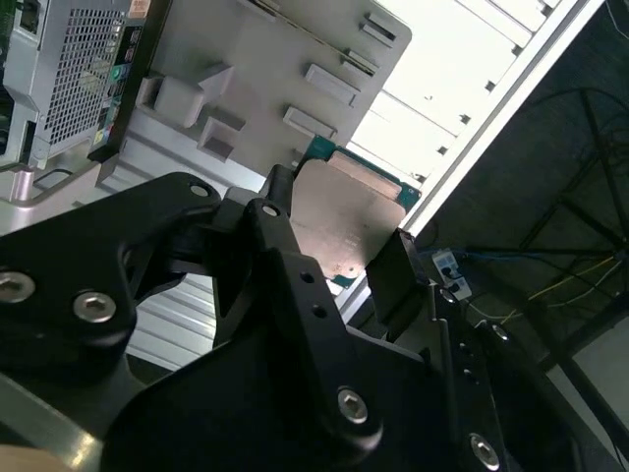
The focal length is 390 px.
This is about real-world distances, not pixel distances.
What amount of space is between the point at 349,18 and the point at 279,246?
35.2cm

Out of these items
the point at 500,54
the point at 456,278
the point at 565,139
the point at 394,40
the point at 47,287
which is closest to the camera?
the point at 47,287

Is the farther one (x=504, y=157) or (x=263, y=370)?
(x=504, y=157)

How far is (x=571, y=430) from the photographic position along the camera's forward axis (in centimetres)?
8.6

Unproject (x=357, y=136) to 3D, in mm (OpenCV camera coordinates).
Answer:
(49, -109, 433)

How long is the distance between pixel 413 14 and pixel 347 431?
41.2 centimetres

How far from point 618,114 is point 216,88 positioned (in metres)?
1.364

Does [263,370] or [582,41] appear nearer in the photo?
[263,370]

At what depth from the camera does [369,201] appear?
13.9cm

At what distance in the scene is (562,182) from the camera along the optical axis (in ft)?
4.296

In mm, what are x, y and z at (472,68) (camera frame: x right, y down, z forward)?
(165, -172, 400)

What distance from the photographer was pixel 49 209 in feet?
1.085

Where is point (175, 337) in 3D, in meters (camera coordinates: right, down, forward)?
(-0.208, 0.157, 0.586)

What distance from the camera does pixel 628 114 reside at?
1.207 metres

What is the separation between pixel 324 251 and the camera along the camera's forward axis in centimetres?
15.1

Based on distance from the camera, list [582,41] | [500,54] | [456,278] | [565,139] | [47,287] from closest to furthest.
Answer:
[47,287], [500,54], [582,41], [565,139], [456,278]

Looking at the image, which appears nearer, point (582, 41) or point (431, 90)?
point (431, 90)

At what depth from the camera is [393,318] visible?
5.05 inches

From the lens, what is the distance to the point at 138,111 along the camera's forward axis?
42.2cm

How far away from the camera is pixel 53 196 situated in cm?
32.5

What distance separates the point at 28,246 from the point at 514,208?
59.14 inches

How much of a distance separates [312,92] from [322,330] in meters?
0.368

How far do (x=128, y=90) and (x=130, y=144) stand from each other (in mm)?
65
